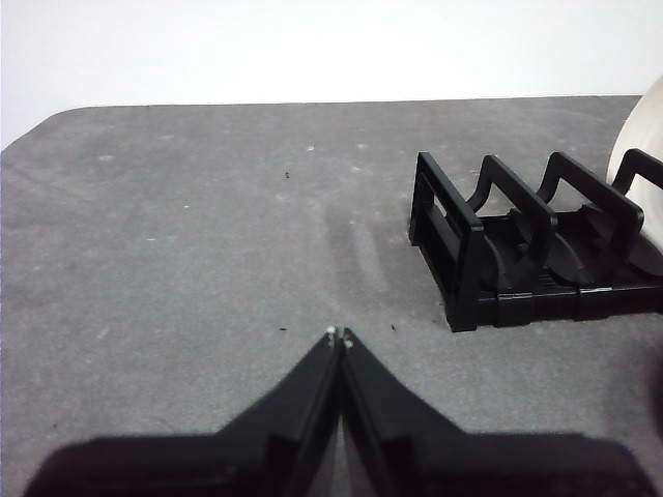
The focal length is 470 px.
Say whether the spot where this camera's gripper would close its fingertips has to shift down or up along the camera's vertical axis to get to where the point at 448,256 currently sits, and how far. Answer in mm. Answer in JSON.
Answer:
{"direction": "up", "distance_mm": 22}

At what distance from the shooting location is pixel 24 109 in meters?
0.711

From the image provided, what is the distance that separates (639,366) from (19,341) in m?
0.380

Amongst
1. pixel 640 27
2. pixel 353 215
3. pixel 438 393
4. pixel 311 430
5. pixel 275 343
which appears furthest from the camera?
pixel 640 27

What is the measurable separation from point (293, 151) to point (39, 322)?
13.25 inches

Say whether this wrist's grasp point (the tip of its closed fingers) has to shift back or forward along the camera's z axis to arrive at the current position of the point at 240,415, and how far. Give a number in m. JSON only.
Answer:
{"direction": "back", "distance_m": 0.047}

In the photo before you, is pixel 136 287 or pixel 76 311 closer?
pixel 76 311

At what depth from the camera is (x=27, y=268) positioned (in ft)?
1.185

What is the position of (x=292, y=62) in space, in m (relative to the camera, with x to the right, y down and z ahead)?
(-0.071, -0.283, 0.715)

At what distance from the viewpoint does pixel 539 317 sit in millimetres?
312

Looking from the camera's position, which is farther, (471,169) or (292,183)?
(471,169)

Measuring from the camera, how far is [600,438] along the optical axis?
0.788ft

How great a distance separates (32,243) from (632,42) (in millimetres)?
855

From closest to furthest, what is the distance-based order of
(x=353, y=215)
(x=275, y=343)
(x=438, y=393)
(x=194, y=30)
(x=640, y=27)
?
1. (x=438, y=393)
2. (x=275, y=343)
3. (x=353, y=215)
4. (x=194, y=30)
5. (x=640, y=27)

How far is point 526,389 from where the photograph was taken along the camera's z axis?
266mm

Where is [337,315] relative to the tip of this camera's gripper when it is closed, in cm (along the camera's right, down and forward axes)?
(-0.1, 1.8, 18.5)

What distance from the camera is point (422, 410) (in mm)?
86

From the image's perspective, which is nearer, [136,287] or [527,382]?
[527,382]

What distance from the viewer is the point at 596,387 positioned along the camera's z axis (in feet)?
0.878

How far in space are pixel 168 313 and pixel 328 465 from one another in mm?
235

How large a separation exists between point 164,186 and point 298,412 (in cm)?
44.4

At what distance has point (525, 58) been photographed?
2.428 ft

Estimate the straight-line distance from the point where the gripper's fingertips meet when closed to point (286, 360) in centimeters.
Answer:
15.9

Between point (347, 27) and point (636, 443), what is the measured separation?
0.639 meters

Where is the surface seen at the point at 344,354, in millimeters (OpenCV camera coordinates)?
(1, 25, 112)

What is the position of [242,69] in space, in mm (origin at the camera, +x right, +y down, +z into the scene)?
(-146, -271, 713)

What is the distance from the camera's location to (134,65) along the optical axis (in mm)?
696
